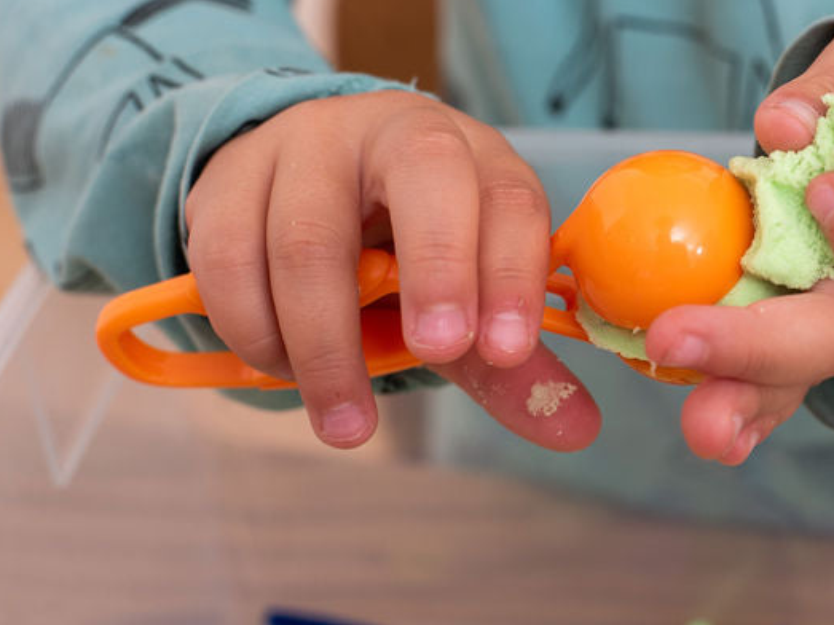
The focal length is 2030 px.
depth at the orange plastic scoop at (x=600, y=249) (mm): 369
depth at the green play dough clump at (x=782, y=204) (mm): 368
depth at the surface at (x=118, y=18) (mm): 483
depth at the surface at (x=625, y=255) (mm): 366
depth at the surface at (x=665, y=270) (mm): 365
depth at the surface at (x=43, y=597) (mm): 525
